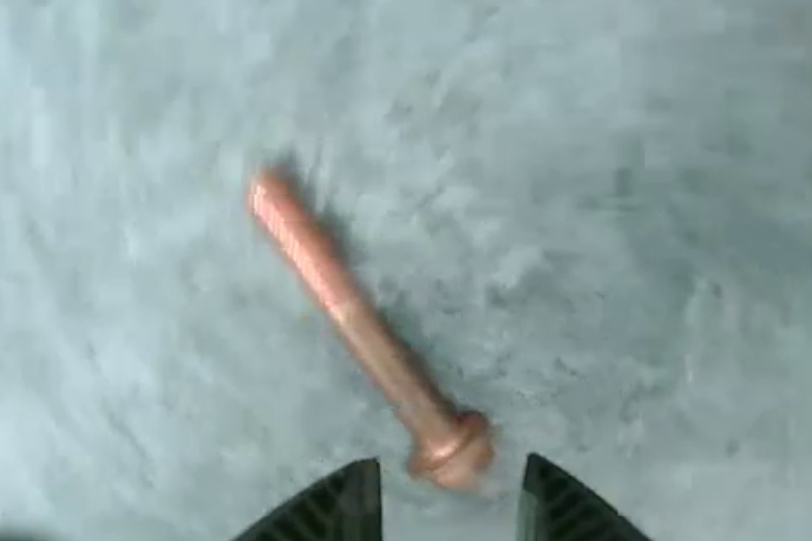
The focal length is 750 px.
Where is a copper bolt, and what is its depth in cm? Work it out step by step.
Position in the image: (451, 439)
Opposite edges: (247, 207), (476, 479)
Apparent span = √((476 - 247)² + (479 - 207)²) = 356 px
True span ≈ 7.9 cm
Distance = focal length · true span / apparent span = 750 · 7.9 / 356 = 16.6 cm
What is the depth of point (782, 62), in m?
0.13
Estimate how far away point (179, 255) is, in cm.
15.7
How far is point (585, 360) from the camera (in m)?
0.16
